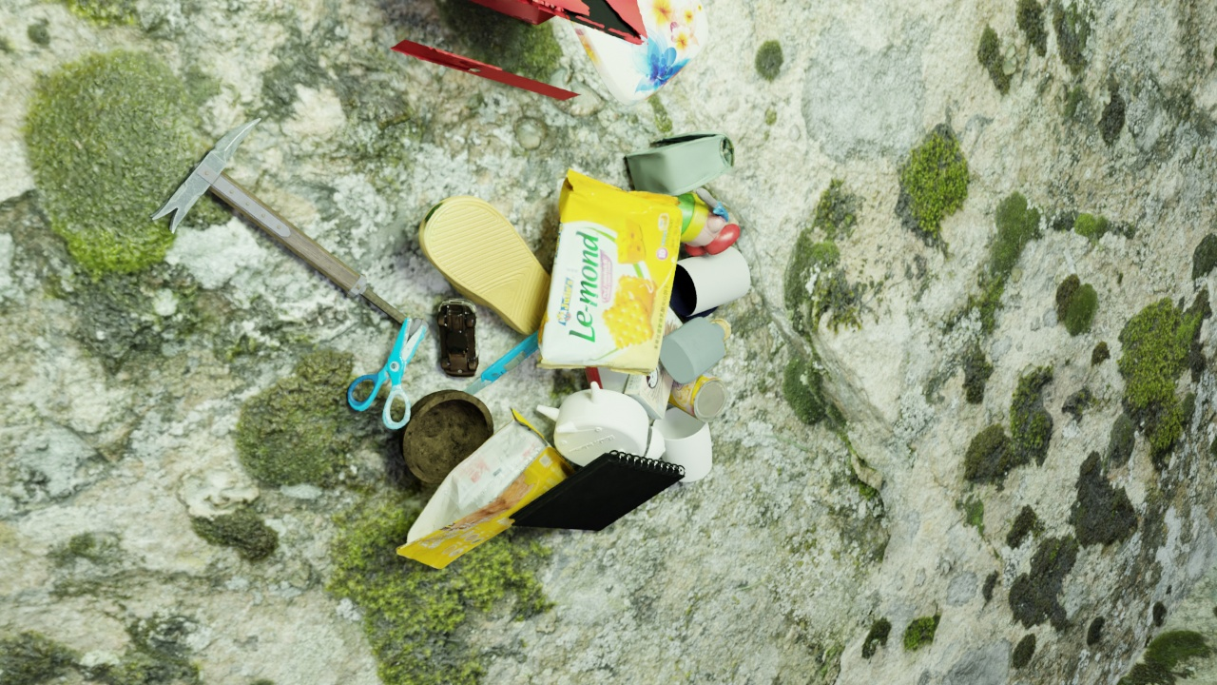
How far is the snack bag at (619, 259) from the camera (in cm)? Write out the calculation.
Opposite edges: (611, 185), (585, 368)
Real size ≈ 23.2 cm
Size in the image = √((611 − 585)² + (368 − 185)²) = 185 px
Focal length ≈ 870 px
Distance = focal length × real size / size in the image = 870 × 23.2 / 185 = 109.1 cm
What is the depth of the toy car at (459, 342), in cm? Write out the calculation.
Opposite edges: (455, 298), (459, 377)
Real size ≈ 9.8 cm
Size in the image = √((459 − 455)² + (377 − 298)²) = 79 px
Distance = focal length × real size / size in the image = 870 × 9.8 / 79 = 107.9 cm
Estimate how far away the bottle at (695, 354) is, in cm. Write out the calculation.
Opposite edges: (664, 369), (726, 322)
Real size ≈ 11.0 cm
Size in the image = √((726 − 664)² + (369 − 322)²) = 78 px
Distance = focal length × real size / size in the image = 870 × 11.0 / 78 = 122.7 cm
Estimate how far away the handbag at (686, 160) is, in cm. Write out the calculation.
Opposite edges: (629, 176), (734, 153)
Real size ≈ 14.1 cm
Size in the image = √((734 − 629)² + (176 − 153)²) = 107 px
Distance = focal length × real size / size in the image = 870 × 14.1 / 107 = 114.6 cm
